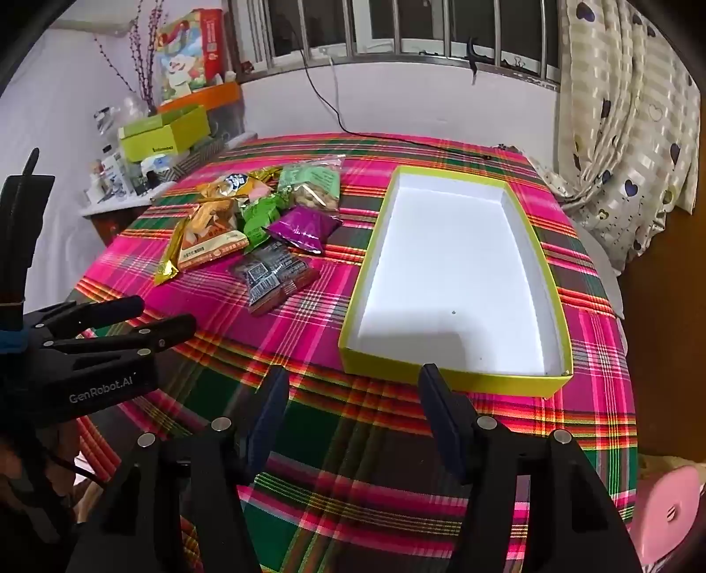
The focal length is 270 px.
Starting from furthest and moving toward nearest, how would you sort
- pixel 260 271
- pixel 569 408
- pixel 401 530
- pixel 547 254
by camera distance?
pixel 547 254 > pixel 260 271 > pixel 569 408 > pixel 401 530

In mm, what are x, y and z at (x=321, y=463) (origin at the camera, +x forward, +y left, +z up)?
(140, 19, -98)

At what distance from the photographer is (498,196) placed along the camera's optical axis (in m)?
0.309

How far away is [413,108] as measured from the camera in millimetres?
626

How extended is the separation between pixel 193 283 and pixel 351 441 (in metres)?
0.223

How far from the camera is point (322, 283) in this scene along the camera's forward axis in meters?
0.238

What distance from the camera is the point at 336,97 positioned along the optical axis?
0.660 meters

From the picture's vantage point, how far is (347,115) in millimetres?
697

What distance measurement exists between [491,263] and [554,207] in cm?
22.6

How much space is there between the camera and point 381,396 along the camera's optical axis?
0.548 feet

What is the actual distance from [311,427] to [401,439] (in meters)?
0.056

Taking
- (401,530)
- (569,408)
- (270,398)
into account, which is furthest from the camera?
(569,408)

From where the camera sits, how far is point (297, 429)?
0.155m

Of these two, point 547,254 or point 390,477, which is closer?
point 390,477

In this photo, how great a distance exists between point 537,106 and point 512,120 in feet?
0.323

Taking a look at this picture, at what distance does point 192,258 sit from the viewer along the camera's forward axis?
25.8cm

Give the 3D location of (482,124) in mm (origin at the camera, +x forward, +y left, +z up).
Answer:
(589, -369, 499)

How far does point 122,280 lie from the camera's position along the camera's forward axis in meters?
0.277

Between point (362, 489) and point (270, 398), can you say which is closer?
point (270, 398)

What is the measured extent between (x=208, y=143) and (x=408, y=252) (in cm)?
71.6

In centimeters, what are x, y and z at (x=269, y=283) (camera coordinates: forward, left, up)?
(21.3, 6.7, 1.3)

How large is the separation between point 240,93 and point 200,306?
89.3 cm

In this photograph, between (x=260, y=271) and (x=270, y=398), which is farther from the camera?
(x=260, y=271)
